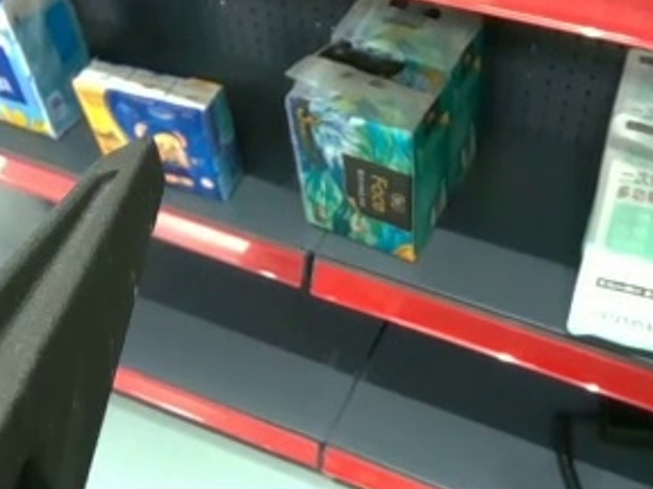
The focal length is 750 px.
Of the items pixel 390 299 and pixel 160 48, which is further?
pixel 160 48

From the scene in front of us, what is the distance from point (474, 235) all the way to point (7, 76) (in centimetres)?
53.6

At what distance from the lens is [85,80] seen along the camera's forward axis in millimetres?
762

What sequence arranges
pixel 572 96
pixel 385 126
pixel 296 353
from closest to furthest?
pixel 385 126 < pixel 572 96 < pixel 296 353

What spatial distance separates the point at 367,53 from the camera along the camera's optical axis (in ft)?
2.274

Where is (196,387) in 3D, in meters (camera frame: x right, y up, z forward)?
(-0.172, -0.192, 1.045)

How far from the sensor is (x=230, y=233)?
798 millimetres

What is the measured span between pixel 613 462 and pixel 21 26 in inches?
34.91

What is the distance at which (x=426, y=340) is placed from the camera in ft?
3.569

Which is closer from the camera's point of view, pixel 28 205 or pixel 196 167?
pixel 196 167

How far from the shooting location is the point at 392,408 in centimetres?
102.4

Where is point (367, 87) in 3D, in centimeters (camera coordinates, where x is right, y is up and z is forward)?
(3.7, 13.9, 65.2)

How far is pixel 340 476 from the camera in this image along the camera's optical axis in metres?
1.004

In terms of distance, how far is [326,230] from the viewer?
0.792 metres

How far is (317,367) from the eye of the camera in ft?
3.484

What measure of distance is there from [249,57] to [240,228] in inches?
9.46

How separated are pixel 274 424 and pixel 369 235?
1.197ft

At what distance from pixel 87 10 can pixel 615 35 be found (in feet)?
2.369

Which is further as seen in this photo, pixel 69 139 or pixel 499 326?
pixel 69 139

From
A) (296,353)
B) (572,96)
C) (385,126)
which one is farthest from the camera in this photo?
(296,353)

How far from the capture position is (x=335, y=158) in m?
0.701

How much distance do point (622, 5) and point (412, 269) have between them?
1.242 feet

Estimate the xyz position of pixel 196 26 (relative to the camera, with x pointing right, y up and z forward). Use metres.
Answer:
(-0.155, 0.265, 0.907)
